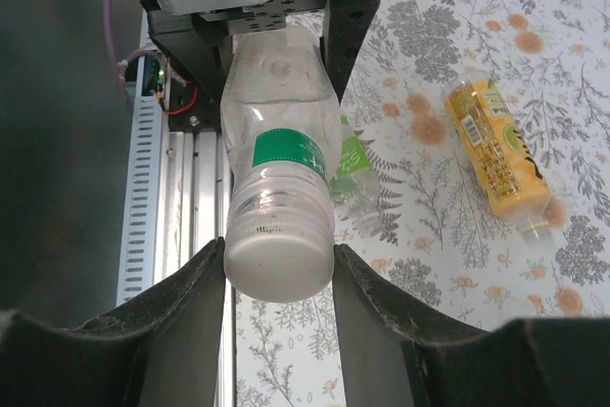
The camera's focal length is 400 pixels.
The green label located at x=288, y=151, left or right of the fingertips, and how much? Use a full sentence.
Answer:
The side-to-side move that centers the gripper on the green label located at x=288, y=151 is 0.3 cm right.
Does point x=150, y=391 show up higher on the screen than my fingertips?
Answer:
No.
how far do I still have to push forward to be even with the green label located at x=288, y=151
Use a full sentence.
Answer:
The green label located at x=288, y=151 lies ahead of the gripper tips, along the gripper axis, by 3.7 cm.
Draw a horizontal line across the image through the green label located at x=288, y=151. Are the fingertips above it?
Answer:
No.
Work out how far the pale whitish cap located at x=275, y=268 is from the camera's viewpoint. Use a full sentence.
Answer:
From the lens, the pale whitish cap located at x=275, y=268 is about 13.8 cm away.
